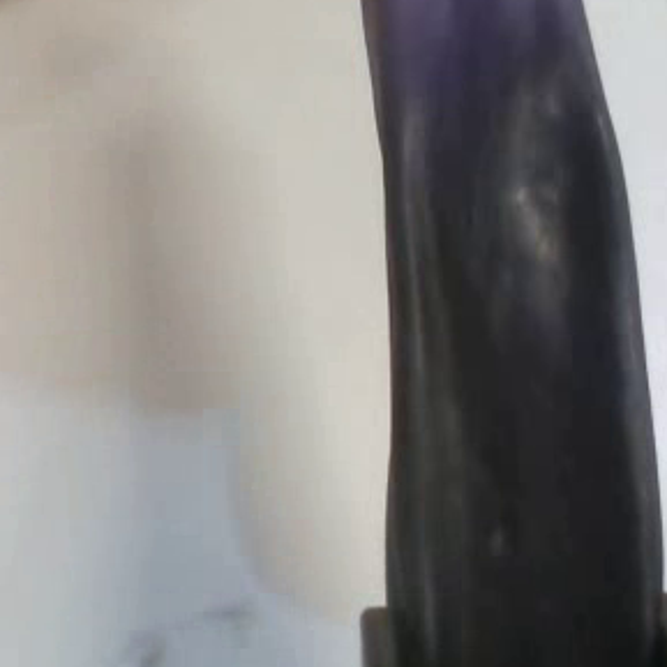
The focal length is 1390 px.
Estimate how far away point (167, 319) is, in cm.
30.7
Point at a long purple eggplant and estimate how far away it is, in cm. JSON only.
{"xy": [525, 520], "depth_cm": 16.3}
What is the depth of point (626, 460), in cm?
16.7
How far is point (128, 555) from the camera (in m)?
0.30
